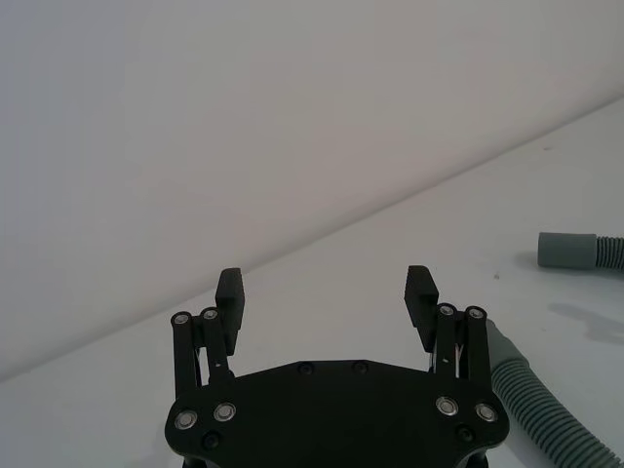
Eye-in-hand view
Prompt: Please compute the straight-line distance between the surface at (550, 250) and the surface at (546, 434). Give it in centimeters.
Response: 17.1

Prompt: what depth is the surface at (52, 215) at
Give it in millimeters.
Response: 273

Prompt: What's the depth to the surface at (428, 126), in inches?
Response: 16.8

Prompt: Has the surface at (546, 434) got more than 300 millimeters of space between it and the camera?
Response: no

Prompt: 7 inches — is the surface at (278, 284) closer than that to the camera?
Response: no

